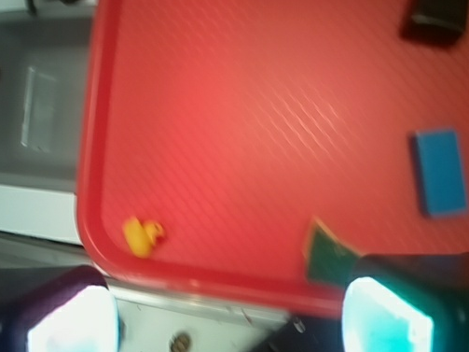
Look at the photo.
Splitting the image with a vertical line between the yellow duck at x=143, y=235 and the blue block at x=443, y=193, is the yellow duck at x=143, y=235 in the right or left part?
left
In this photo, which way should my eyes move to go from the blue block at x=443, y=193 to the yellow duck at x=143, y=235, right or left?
left
